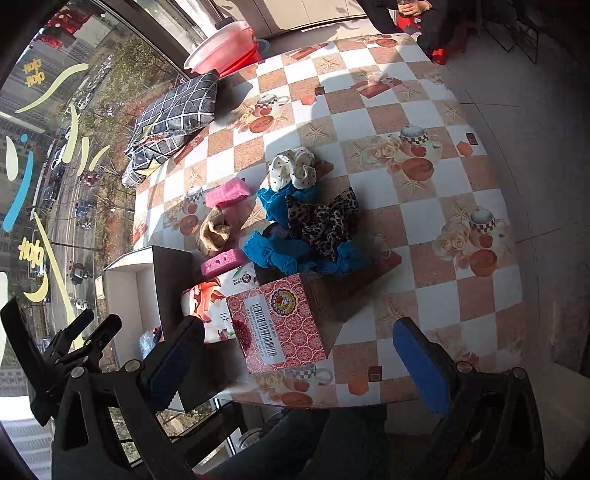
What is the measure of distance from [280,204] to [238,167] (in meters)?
0.159

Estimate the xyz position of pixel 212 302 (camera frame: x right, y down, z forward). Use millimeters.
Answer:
(-123, 72, 307)

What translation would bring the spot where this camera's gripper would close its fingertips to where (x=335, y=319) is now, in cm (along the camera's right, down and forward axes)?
(4.5, 4.4, 13.2)

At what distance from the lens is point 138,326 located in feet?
1.389

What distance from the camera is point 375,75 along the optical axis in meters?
0.337

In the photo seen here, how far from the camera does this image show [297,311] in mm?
183

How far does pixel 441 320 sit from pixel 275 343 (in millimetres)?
243

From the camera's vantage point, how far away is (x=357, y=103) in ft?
1.125

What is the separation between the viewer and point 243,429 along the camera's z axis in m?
0.743

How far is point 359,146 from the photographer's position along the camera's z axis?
1.102ft

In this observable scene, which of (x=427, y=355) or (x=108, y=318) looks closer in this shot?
(x=427, y=355)

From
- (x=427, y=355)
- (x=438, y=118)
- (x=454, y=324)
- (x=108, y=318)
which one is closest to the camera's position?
(x=427, y=355)

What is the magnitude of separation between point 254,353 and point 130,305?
0.421m

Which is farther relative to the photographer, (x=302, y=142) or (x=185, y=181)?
(x=185, y=181)

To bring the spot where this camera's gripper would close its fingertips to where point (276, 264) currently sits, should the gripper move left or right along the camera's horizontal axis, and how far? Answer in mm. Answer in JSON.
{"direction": "left", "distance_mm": 25}

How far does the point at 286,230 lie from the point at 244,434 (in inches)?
33.13

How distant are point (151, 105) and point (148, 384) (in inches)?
28.08

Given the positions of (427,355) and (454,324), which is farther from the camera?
(454,324)

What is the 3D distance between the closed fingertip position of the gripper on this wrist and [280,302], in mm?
60

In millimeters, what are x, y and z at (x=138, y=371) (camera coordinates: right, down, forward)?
(-59, 44, 60)

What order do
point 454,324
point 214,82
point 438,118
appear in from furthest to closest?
1. point 214,82
2. point 438,118
3. point 454,324

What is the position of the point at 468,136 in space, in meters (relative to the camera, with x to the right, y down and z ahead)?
(0.301, -0.203, 0.275)

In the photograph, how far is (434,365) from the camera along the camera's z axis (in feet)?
0.217

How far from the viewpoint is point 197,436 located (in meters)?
0.540

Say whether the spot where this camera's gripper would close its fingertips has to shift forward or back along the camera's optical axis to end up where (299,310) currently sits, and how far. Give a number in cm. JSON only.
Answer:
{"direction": "forward", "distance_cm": 5.4}

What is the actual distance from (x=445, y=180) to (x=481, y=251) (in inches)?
4.88

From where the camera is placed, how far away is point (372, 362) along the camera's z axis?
0.292 metres
